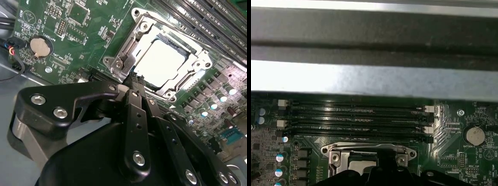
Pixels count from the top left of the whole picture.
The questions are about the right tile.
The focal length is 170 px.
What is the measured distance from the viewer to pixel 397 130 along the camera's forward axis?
0.183 m

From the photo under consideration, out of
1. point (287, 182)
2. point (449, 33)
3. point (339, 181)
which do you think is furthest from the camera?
point (287, 182)

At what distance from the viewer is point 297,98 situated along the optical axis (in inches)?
7.22

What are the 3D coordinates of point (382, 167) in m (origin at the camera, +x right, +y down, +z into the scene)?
(0.006, 0.052, 0.120)

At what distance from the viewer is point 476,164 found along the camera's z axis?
183 mm

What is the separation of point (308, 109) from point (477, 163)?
0.633ft

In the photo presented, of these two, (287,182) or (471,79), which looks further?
(287,182)

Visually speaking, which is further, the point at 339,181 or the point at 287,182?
the point at 287,182

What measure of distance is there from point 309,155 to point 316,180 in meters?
0.028

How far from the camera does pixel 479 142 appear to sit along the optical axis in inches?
7.00

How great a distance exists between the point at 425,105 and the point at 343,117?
0.088 meters

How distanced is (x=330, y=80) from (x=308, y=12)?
0.051ft

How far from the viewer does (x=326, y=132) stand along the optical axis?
0.183 m

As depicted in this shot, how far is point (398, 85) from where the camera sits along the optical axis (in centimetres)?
3.8

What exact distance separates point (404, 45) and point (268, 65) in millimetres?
30

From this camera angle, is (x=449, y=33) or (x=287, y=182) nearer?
(x=449, y=33)

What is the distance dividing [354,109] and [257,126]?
10.7cm

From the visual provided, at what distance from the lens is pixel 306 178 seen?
0.179 meters

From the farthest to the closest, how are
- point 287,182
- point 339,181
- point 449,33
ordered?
1. point 287,182
2. point 339,181
3. point 449,33

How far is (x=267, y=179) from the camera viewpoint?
0.181m

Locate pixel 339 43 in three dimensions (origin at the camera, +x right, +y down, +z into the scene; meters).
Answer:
(-0.008, -0.011, 0.037)

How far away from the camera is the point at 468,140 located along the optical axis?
0.584 ft

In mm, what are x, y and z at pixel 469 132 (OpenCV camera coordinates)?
(100, 42, 179)
